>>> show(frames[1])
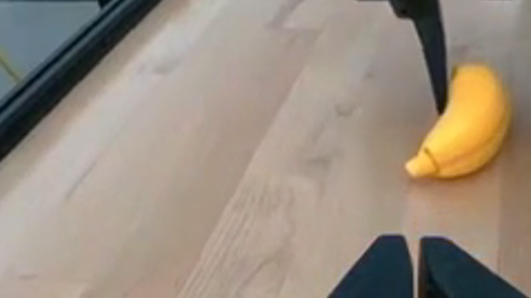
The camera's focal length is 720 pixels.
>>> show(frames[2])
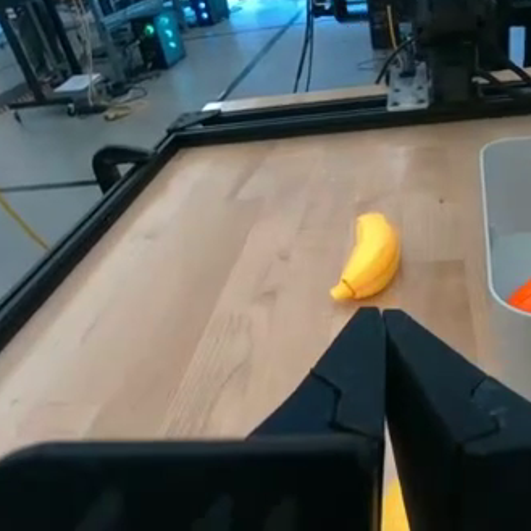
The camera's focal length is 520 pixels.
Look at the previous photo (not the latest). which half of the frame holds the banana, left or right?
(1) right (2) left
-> 1
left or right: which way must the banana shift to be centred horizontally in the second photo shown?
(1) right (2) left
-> 2
